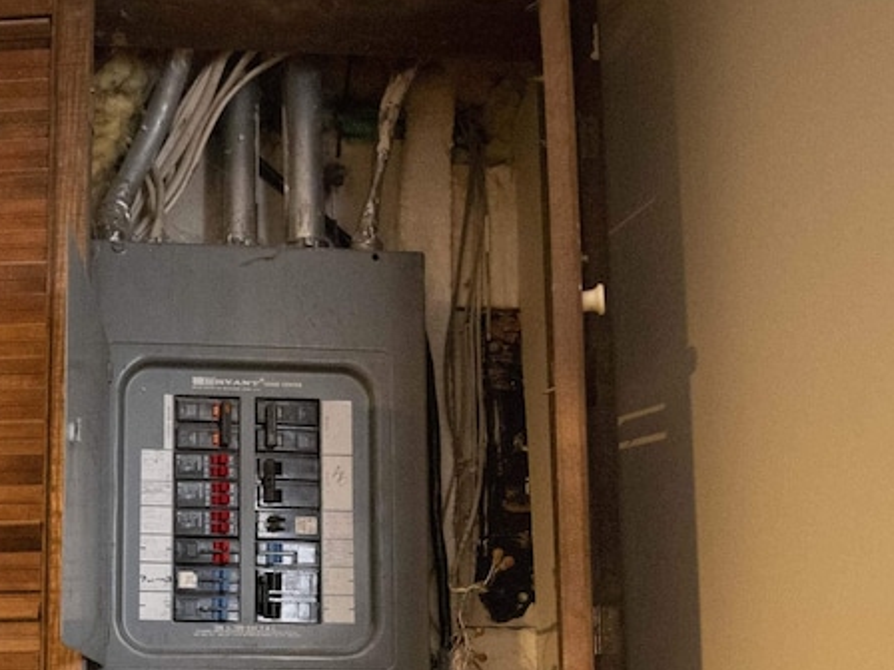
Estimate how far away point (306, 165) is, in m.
1.678
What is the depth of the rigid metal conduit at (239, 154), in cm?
168.8
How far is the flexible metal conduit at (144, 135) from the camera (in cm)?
163.1
